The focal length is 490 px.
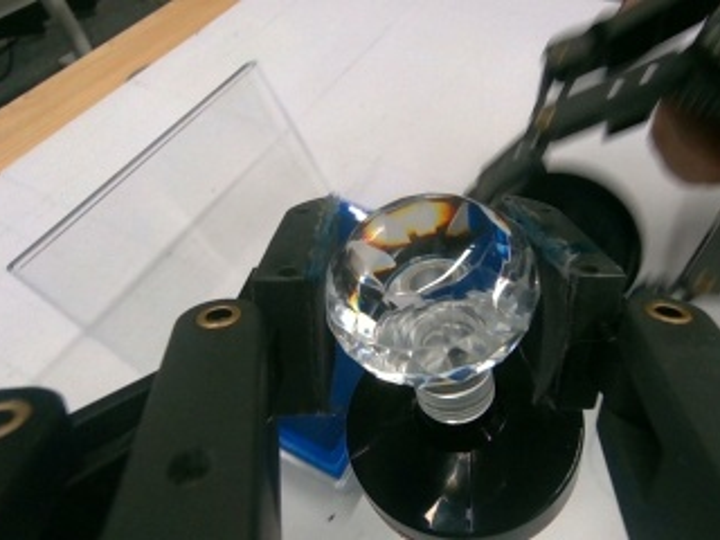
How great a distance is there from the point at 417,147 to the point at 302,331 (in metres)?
0.27

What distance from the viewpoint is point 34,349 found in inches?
10.15

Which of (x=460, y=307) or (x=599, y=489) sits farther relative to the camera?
(x=599, y=489)

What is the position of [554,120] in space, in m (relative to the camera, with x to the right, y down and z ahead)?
(0.065, -0.050, 0.159)

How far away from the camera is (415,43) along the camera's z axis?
404 millimetres

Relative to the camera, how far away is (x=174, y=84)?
15.36 inches

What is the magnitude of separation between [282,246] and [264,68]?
13.62 inches

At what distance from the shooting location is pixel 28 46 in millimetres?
1735

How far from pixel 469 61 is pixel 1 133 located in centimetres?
37.2

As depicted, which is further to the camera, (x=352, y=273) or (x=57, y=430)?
(x=352, y=273)

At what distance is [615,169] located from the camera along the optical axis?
0.995 feet

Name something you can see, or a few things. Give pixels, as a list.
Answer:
- clear faceted crystal knob (428, 271)

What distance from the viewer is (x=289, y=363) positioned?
0.09 meters

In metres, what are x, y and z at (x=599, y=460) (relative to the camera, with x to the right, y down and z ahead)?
(0.103, 0.082, 0.201)

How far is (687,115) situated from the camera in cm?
16.0

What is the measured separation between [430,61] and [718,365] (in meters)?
0.37

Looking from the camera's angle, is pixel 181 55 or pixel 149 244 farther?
pixel 181 55

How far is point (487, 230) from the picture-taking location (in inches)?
3.65
